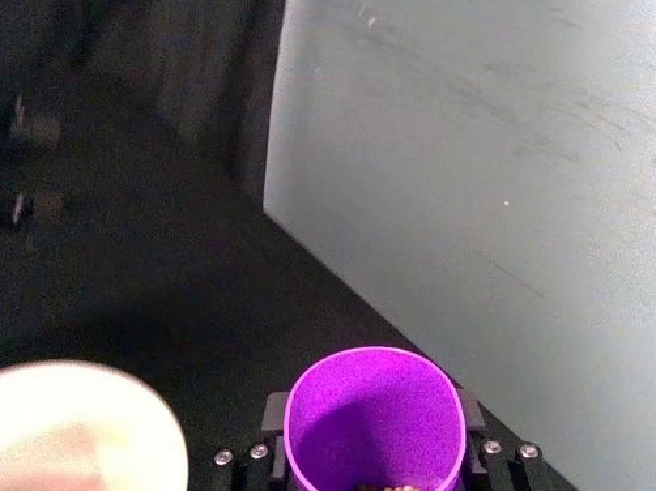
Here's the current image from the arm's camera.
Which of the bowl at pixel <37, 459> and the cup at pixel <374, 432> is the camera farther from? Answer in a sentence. Between the bowl at pixel <37, 459> and the cup at pixel <374, 432>, the one lying at greater depth is the bowl.
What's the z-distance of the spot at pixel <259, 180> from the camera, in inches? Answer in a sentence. The estimated depth of the spot at pixel <259, 180> from the camera is 37.0 in.
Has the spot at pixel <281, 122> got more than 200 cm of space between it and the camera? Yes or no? No.
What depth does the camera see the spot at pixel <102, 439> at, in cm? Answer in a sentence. The spot at pixel <102, 439> is at a depth of 30.0 cm.
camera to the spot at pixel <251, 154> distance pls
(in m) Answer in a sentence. The estimated depth of the spot at pixel <251, 154> from the camera is 0.908 m.
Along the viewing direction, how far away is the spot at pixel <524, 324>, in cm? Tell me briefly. The spot at pixel <524, 324> sits 72.9 cm from the camera.
